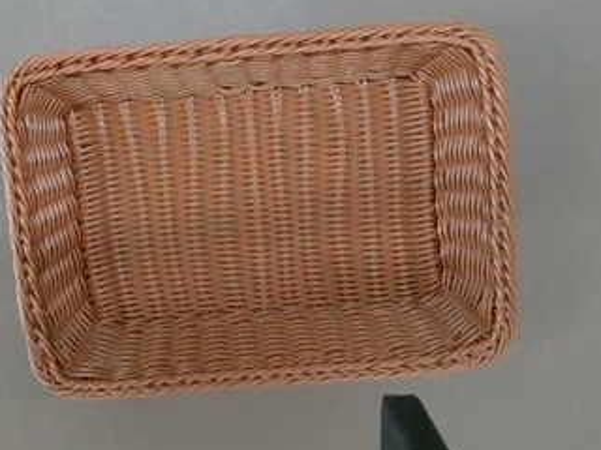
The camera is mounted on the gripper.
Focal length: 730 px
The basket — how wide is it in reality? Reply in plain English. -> Close to 242 mm.
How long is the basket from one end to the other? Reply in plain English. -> Somewhere around 340 mm.
